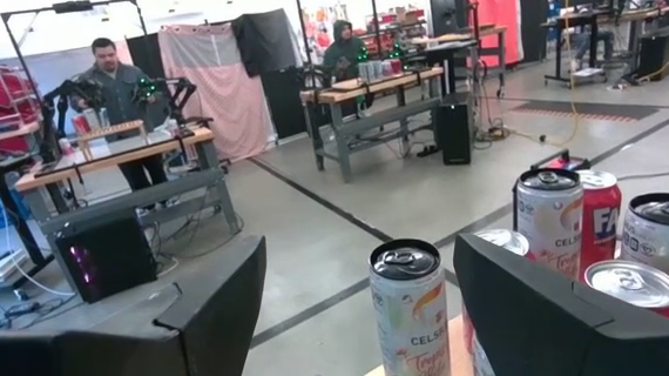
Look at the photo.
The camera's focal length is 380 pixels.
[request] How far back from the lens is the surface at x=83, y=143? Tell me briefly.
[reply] Somewhere near 257 cm.
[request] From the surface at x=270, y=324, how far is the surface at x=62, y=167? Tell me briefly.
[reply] It's about 174 cm.
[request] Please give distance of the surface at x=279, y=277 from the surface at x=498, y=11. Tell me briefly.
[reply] I get 487 cm.
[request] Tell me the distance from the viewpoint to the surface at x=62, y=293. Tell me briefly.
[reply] 264 cm or so.
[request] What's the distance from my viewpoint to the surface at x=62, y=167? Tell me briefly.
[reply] Around 245 cm.
